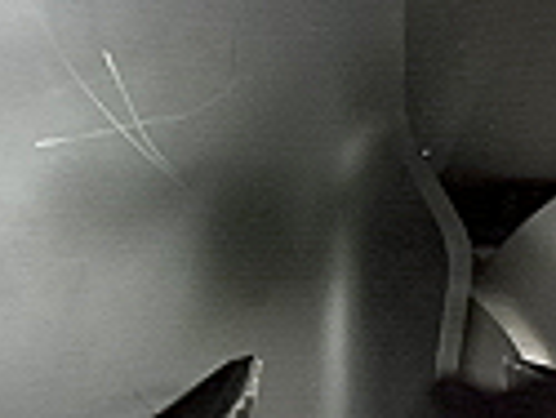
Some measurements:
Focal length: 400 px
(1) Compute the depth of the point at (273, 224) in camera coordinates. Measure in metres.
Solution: 0.168 m
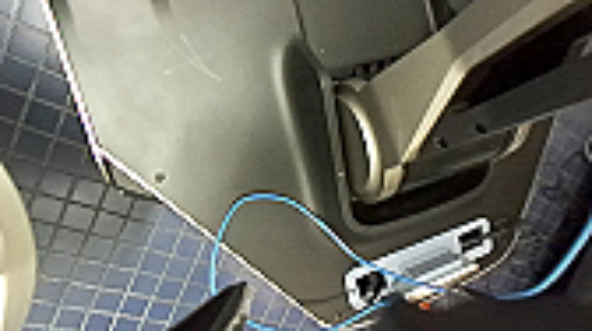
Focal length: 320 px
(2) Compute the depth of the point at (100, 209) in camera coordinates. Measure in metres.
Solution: 0.609 m
